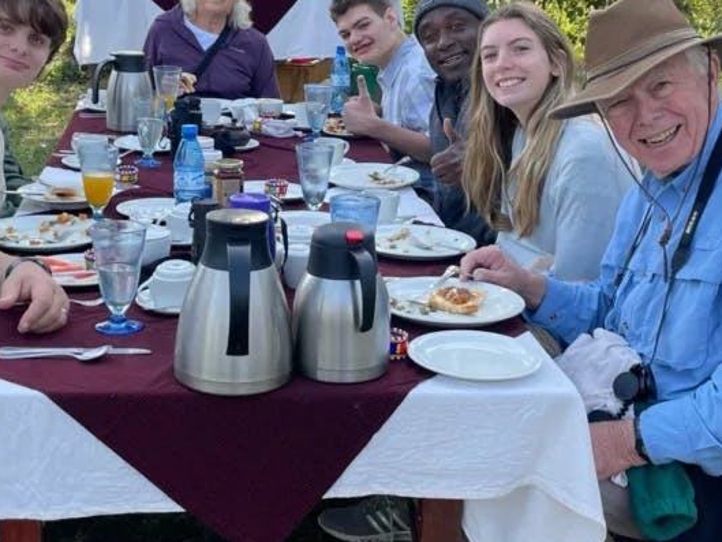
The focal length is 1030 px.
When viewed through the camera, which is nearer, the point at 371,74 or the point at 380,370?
the point at 380,370

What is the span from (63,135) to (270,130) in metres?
0.84

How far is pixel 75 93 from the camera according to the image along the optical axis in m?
9.15

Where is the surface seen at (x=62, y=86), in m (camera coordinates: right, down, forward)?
(-2.82, -1.74, 9.45)

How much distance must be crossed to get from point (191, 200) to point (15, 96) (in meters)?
6.59

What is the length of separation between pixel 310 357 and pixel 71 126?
9.30ft

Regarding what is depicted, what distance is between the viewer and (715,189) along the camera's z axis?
1933 mm

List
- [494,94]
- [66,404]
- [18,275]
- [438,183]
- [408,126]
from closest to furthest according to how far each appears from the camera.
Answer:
1. [66,404]
2. [18,275]
3. [494,94]
4. [438,183]
5. [408,126]

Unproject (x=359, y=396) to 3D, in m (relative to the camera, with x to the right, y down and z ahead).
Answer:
(0.00, 0.21, 1.73)

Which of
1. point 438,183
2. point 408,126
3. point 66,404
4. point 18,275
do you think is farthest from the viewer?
point 408,126

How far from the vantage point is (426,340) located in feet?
6.32

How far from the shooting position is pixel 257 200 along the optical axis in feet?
6.54

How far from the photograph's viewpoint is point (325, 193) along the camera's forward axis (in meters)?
3.03

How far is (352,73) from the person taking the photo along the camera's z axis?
539 centimetres

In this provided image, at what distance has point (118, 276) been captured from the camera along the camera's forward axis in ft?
6.16

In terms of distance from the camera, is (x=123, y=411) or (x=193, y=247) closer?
(x=123, y=411)

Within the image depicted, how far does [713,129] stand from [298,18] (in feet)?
19.7

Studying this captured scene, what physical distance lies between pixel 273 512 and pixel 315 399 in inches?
8.0

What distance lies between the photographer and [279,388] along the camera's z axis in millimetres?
1727

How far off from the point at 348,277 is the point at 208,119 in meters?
2.65

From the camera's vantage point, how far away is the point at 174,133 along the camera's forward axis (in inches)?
154

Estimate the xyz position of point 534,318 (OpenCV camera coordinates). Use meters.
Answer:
(0.40, 0.11, 2.43)
